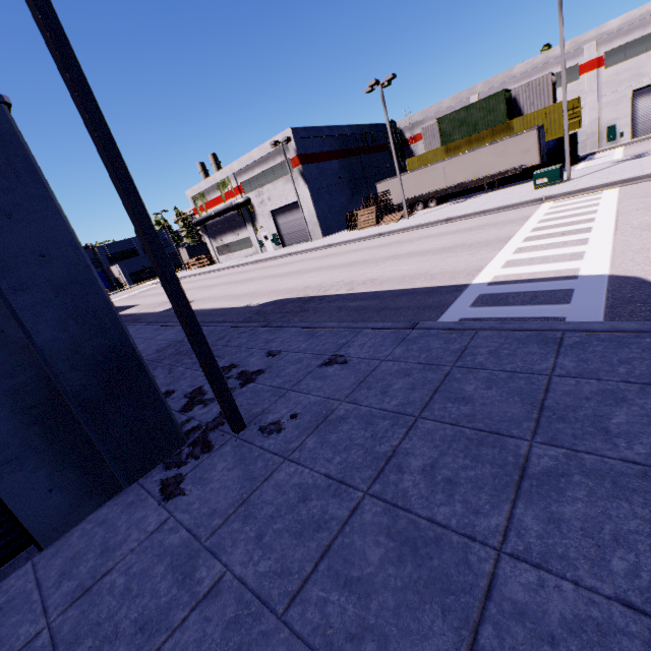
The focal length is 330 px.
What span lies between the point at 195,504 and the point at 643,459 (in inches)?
179

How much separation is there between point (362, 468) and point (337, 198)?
37400mm

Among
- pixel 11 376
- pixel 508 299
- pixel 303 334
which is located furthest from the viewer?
pixel 303 334

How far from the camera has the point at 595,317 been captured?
5547mm

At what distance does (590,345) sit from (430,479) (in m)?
3.12

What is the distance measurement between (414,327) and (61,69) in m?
6.33

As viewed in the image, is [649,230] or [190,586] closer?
[190,586]

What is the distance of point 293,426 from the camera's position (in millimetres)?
4777

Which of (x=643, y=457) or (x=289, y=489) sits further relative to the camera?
(x=289, y=489)

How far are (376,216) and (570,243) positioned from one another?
72.2 feet

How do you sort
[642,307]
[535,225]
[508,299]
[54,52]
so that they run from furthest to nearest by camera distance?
[535,225] → [508,299] → [642,307] → [54,52]

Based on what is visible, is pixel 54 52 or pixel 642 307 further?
pixel 642 307

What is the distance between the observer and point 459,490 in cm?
305

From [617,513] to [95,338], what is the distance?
573cm

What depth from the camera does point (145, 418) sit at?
188 inches

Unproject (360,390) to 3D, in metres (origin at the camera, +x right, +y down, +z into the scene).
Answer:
(0.56, 1.02, 5.15)

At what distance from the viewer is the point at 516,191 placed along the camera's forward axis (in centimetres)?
2250

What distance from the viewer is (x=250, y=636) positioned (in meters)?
2.46

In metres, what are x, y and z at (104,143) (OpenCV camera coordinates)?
(-2.53, -2.07, 3.72)

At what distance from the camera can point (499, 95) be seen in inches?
1171

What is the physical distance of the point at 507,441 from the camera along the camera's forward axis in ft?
11.1

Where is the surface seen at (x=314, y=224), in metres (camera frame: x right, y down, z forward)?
(-1.15, -10.94, 35.19)

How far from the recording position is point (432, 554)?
8.54ft
